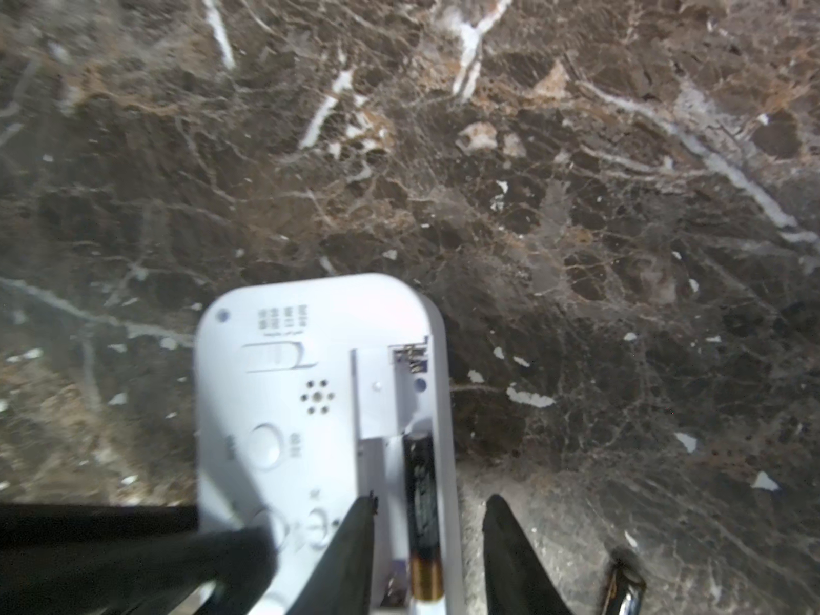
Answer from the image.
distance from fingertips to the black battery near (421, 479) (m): 0.008
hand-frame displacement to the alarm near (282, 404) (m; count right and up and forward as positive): [-0.043, 0.021, 0.017]
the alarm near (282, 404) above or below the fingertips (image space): above
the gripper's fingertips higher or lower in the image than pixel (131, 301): lower
